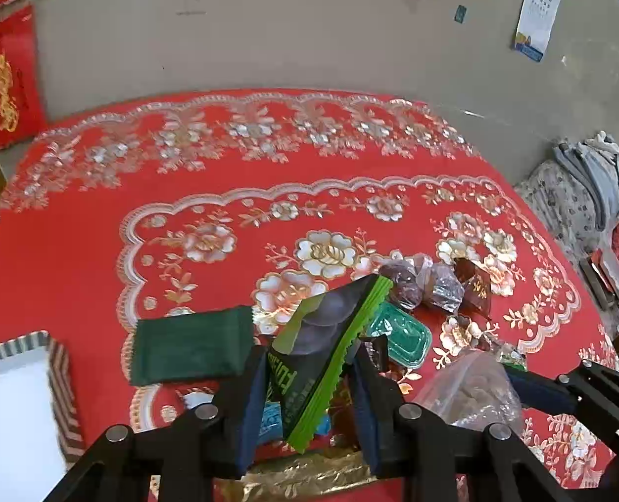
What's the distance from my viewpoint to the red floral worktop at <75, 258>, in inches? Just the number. 8.9
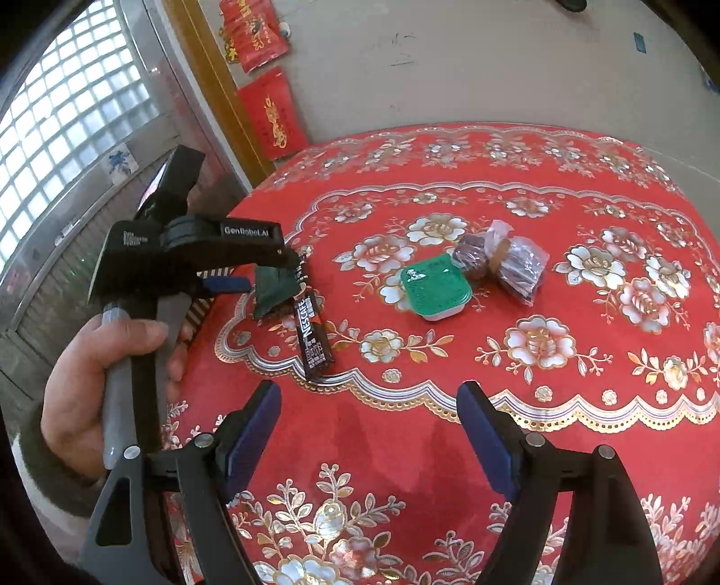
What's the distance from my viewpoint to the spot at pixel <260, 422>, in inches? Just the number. 3.5
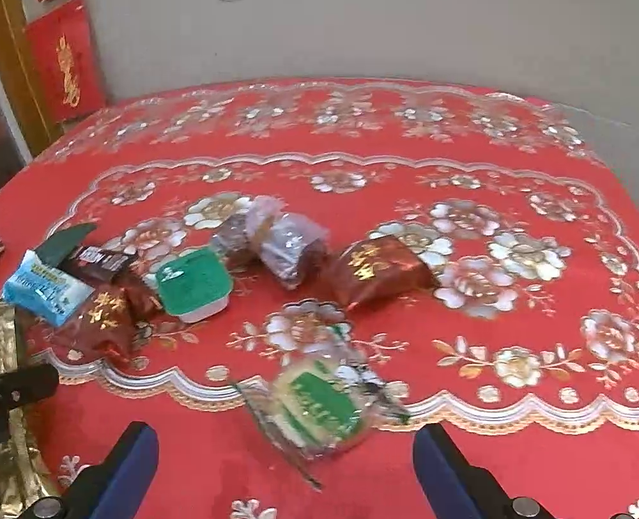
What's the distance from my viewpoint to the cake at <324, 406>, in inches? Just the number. 6.4
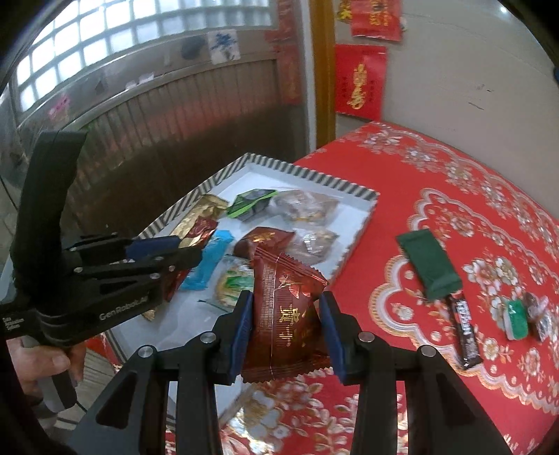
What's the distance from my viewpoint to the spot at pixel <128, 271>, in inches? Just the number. 4.2
